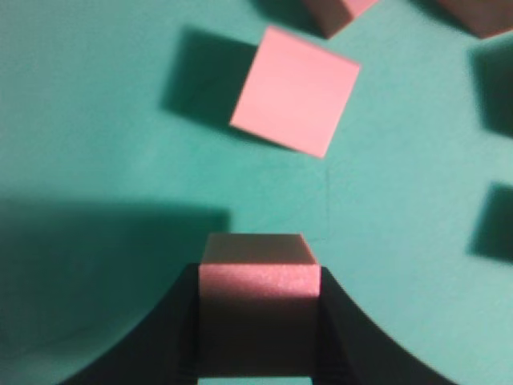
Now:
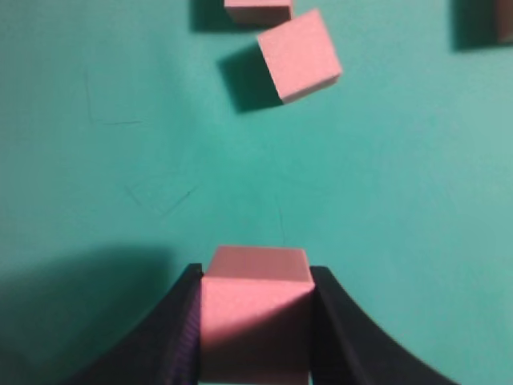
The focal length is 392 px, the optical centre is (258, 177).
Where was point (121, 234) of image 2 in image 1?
out of view
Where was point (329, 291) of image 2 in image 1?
on the gripper
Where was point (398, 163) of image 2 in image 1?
hidden
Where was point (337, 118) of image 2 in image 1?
hidden
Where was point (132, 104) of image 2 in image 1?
[25, 172]
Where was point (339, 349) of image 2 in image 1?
on the gripper
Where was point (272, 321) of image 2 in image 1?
moved
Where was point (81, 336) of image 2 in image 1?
out of view
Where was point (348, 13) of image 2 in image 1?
[369, 155]
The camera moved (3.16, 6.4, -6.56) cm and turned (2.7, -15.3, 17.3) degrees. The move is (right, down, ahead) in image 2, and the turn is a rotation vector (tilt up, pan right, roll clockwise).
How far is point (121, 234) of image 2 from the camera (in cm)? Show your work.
Match in image 1: out of view, so can't triangulate
Depth by eye ~ 22.5 cm
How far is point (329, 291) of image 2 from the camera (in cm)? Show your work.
Match in image 1: it moves with the camera, so can't triangulate
Depth by eye ~ 9.9 cm
